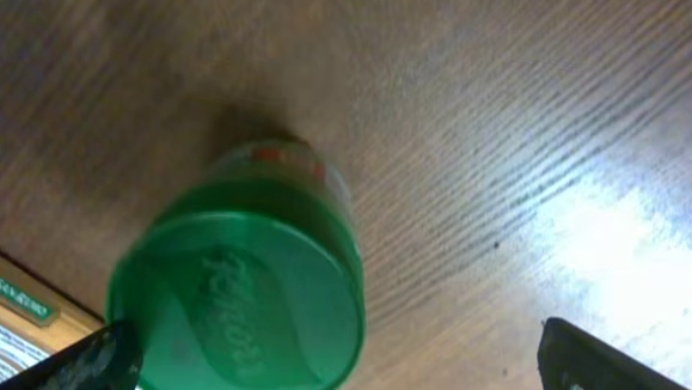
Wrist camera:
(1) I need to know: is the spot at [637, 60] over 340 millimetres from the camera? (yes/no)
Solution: no
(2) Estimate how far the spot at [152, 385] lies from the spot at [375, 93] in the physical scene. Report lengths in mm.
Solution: 127 millimetres
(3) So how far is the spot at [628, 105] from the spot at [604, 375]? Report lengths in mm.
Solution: 141 millimetres
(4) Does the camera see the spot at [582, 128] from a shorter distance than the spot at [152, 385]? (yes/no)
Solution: no
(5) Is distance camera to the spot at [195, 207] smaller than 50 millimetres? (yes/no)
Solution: no
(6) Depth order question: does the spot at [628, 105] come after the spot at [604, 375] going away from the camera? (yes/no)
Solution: yes
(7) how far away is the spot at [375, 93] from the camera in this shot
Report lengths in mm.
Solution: 161 millimetres
